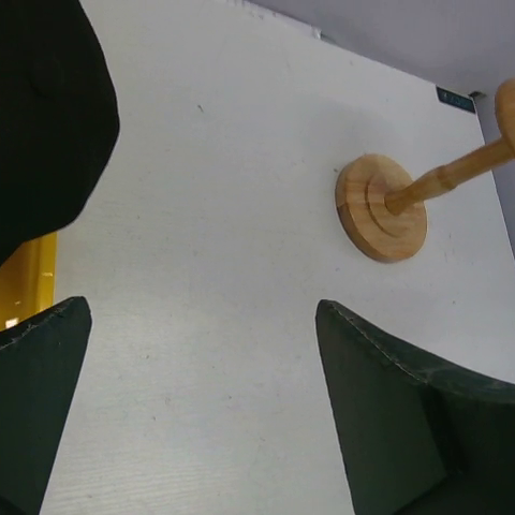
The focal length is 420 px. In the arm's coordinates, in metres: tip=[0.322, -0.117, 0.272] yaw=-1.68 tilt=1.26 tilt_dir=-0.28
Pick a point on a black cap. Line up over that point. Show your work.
Black cap: pixel (1, 120)
Spot straight below the gripper: (71, 366)
Offset right in the image: about -0.075 m
Offset up in the image: about 0.076 m
Image right, in the arm's axes = (cos(yaw), sin(yaw)) = (cos(-1.68), sin(-1.68)) = (-0.109, -0.994)
Image up, in the arm's axes = (-sin(yaw), cos(yaw)) = (0.994, -0.109)
Move = offset right * image right + offset up * image up = -0.075 * (-0.109, -0.994) + 0.076 * (0.994, -0.109) = (0.084, 0.066) m
Goal = tip + move = (0.322, -0.117) + (0.084, 0.066) = (0.406, -0.051) m
Distance to move = sqrt(0.084^2 + 0.066^2) = 0.107 m
Lined up before moving (within 0.02 m)? 0.107 >= 0.02, so no
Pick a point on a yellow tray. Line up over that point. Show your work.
Yellow tray: pixel (20, 290)
Spot straight below the gripper: (71, 366)
Offset right in the image: about -0.051 m
Offset up in the image: about 0.060 m
Image right, in the arm's axes = (cos(yaw), sin(yaw)) = (cos(-1.68), sin(-1.68)) = (-0.109, -0.994)
Image up, in the arm's axes = (-sin(yaw), cos(yaw)) = (0.994, -0.109)
Move = offset right * image right + offset up * image up = -0.051 * (-0.109, -0.994) + 0.060 * (0.994, -0.109) = (0.065, 0.044) m
Goal = tip + move = (0.322, -0.117) + (0.065, 0.044) = (0.387, -0.073) m
Distance to move = sqrt(0.065^2 + 0.044^2) = 0.078 m
Lined up before moving (within 0.02 m)? 0.078 >= 0.02, so no
